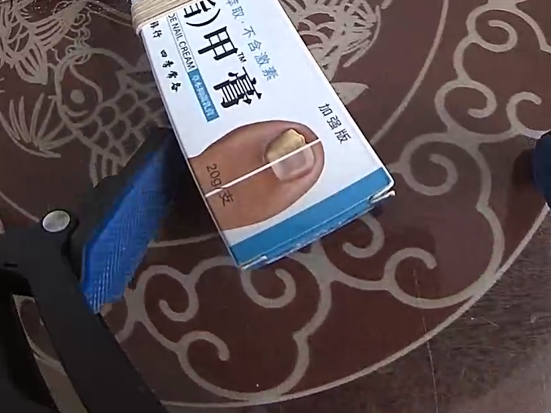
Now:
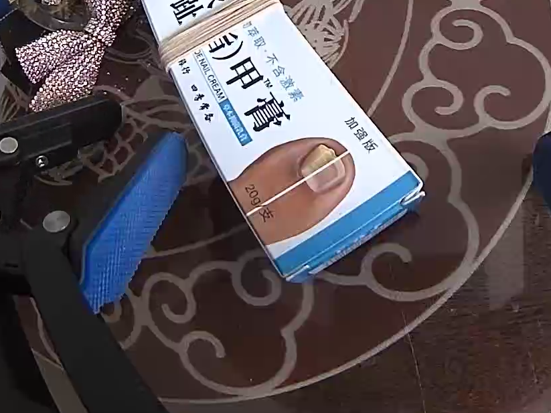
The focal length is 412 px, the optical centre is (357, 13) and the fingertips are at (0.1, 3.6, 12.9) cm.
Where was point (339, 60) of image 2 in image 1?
[369, 48]
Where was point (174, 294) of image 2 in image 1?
[174, 289]
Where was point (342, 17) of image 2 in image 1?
[374, 2]
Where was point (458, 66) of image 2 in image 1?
[493, 68]
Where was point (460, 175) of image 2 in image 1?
[489, 181]
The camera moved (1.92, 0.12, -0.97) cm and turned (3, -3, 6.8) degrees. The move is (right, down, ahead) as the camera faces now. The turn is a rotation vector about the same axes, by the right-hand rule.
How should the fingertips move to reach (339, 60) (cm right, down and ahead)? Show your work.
Same point in image 1: (369, 48)
Lens distortion: small
Corrected for the turn = (369, 48) rotated by (-3, 3, -6.8) degrees = (396, 67)
Parallax in x = 396 - 339 = 57 px
Pixels from centre = 396 - 357 = 39 px
Depth = (focal length * move right - pixels from centre * move ahead) / parallax = (412 * 1.92 - 39 * (-0.97)) / 57 = (791.04 - (-37.83)) / 57 = 828.87 / 57 = 14.5 cm
Right of the camera = (x - centre x) * depth / focal length = (339 - 357) * 14.5 / 412 = -0.6 cm
Down from the camera = (y - centre y) * depth / focal length = (60 - 13) * 14.5 / 412 = 1.7 cm
From the fingertips = (right, down, depth) - fingertips = (-0.6, 1.7, 14.5) - (0.1, 3.6, 12.9) = (-0.7, -1.9, 1.6) cm
If I closed now, would that point be between the fingertips? no
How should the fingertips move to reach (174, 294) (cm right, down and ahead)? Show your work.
Same point in image 1: (174, 289)
Lens distortion: too large to triangulate
Depth by eye ≈ 9.7 cm
Right of the camera ≈ -5.7 cm
Down from the camera ≈ 8.7 cm
From the fingertips = (right, down, depth) - fingertips = (-5.7, 8.7, 9.7) - (0.1, 3.6, 12.9) = (-5.8, 5.1, -3.2) cm
If I closed now, would that point be between the fingertips? no
